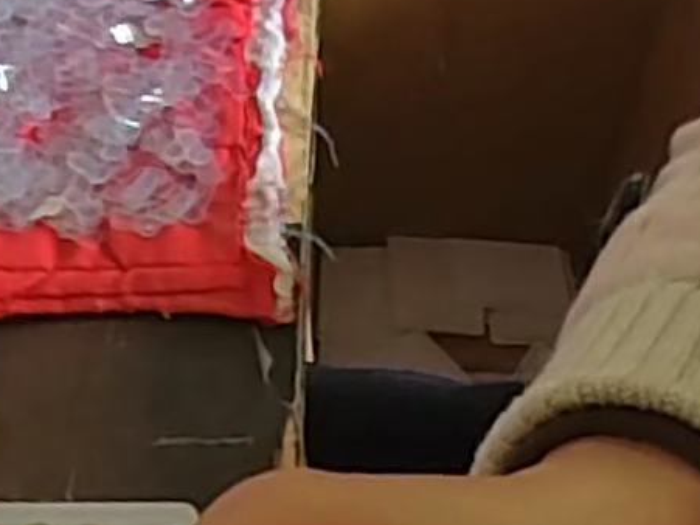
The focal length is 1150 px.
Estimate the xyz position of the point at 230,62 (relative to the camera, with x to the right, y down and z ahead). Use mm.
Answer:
(-48, -80, 453)

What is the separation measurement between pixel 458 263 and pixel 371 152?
0.613ft

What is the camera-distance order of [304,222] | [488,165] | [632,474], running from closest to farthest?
1. [632,474]
2. [304,222]
3. [488,165]

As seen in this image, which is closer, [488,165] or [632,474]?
[632,474]

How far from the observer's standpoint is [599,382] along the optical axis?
9.65 inches

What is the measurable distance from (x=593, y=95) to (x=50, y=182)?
81.2cm

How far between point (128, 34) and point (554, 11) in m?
0.651

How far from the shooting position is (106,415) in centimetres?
36.9

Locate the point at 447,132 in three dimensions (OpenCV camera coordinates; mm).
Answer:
(95, -129, 1156)

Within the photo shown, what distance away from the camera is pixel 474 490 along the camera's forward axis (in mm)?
212

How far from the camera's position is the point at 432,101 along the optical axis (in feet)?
3.674

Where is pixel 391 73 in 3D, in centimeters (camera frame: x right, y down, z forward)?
(3.8, -17.7, 108.1)

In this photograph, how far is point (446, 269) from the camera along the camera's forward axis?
128.5 centimetres

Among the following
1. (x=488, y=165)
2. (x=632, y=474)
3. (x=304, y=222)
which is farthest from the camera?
(x=488, y=165)

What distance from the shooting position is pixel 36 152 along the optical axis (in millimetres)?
421

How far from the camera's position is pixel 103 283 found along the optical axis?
0.391m

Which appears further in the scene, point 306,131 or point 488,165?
point 488,165

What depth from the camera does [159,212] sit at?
1.338ft

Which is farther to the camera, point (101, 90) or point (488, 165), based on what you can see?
point (488, 165)

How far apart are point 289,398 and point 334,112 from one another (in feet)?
2.490

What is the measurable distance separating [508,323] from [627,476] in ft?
3.287

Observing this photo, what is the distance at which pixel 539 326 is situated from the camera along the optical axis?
122.4 cm

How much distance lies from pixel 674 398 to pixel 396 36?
0.832 metres
